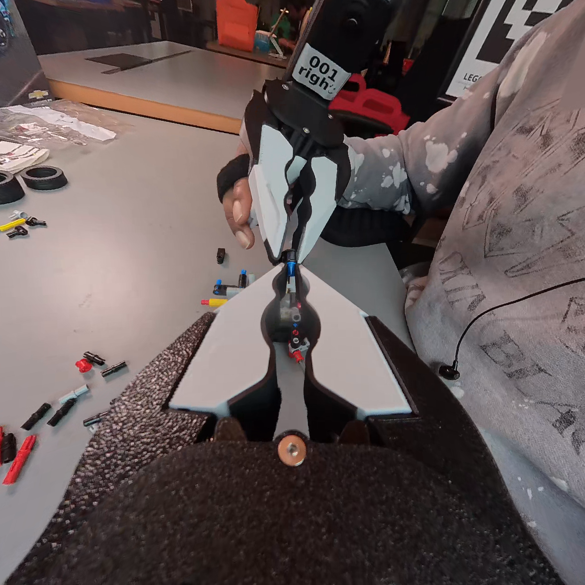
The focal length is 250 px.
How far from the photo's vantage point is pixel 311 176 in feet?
0.61

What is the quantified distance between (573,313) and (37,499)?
1.082 feet

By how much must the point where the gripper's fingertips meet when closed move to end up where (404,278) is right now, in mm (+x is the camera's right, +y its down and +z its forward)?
(157, -5, 192)

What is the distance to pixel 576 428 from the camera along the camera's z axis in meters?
0.14

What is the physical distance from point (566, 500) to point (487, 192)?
0.24 metres

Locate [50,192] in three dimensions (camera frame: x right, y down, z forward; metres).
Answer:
(-0.317, -0.131, 0.321)

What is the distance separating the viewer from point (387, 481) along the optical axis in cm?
4.7

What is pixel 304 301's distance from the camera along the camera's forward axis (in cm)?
10.5

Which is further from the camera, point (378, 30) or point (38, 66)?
point (38, 66)

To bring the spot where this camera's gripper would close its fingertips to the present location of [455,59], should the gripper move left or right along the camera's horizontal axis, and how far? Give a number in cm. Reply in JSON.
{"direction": "right", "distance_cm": 37.5}

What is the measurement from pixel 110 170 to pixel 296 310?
15.41 inches

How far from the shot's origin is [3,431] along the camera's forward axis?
0.15m

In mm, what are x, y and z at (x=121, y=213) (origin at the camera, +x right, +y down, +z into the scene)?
(-221, -102, 317)

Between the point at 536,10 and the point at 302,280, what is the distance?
0.77 meters

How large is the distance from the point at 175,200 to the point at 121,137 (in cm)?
25.2

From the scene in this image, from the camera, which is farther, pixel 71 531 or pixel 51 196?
pixel 51 196

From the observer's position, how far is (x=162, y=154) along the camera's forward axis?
453 millimetres

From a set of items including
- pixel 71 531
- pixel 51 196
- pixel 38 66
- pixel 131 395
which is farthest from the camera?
pixel 38 66

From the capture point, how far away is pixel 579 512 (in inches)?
6.07

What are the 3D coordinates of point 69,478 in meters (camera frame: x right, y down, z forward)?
(-0.131, 0.109, 0.144)

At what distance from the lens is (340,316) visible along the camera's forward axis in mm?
95

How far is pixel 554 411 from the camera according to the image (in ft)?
0.50

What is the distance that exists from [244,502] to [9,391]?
224mm

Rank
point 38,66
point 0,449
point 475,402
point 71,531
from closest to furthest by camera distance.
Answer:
point 71,531 < point 0,449 < point 475,402 < point 38,66

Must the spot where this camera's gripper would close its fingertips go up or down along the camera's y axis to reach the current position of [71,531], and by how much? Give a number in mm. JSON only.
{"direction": "down", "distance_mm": 57}

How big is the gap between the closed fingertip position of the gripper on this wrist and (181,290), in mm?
151
